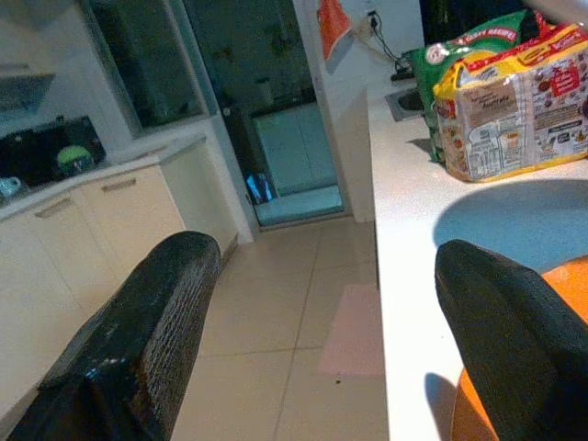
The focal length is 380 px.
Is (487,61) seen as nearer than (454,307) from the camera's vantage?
No

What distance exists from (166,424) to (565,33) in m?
0.499

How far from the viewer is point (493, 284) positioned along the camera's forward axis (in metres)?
0.075

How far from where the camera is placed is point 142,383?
0.196 feet

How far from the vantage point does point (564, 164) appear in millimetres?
412

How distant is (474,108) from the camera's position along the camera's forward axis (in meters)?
0.403

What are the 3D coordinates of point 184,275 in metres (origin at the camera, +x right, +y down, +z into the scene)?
(-0.024, 0.012, 0.077)

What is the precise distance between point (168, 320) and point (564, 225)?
0.341 metres

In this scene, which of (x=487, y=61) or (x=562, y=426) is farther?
(x=487, y=61)

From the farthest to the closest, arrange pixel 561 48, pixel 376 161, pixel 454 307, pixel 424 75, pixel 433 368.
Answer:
pixel 376 161, pixel 424 75, pixel 561 48, pixel 433 368, pixel 454 307

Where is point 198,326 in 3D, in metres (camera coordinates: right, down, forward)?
(-0.023, 0.025, 0.087)

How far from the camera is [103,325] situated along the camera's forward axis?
0.063 metres

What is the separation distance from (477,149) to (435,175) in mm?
78

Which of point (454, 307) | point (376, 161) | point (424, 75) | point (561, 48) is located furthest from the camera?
point (376, 161)

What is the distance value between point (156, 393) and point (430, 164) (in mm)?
529

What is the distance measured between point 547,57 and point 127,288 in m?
0.462

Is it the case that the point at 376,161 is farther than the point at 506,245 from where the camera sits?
Yes

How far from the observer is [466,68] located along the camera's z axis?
41.6 cm

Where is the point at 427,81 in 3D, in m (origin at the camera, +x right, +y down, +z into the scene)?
(0.170, -0.180, 0.493)

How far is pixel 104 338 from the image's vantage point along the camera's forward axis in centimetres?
6.0

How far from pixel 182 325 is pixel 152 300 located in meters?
0.011

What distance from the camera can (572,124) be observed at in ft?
1.303

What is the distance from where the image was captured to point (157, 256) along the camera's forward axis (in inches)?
3.22
